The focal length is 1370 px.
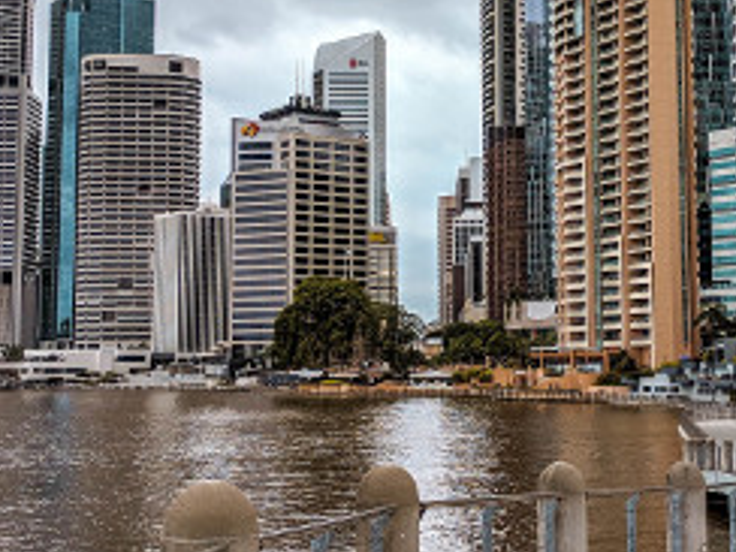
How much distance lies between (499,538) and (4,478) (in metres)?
32.3

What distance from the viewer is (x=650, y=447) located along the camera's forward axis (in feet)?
240

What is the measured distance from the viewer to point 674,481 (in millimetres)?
15241

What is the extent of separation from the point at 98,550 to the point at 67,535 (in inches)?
147

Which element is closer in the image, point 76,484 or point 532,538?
point 532,538

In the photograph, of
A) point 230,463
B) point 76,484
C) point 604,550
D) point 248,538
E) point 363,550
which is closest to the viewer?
point 248,538

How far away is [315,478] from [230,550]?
50.3 m

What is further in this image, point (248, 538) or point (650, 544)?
point (650, 544)

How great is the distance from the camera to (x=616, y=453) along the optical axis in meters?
69.2

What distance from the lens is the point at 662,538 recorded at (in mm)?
35166

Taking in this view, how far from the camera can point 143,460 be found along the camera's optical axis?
7213 centimetres

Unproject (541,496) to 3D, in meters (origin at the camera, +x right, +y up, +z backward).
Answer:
(1.59, -2.02, -12.65)

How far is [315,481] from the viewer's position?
56018 millimetres

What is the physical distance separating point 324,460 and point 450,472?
10.3m

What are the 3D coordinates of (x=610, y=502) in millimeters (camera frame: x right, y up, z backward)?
(7728, -7179, -43788)

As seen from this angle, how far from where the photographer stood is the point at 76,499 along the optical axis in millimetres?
50705

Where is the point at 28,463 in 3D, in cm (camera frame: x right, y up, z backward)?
(-1731, -951, -7080)

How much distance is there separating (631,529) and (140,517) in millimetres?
31995

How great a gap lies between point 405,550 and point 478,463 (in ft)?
183

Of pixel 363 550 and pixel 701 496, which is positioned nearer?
pixel 363 550

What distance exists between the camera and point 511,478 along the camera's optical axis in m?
56.6

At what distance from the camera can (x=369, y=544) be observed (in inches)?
401

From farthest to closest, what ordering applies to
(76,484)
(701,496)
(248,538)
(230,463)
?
1. (230,463)
2. (76,484)
3. (701,496)
4. (248,538)
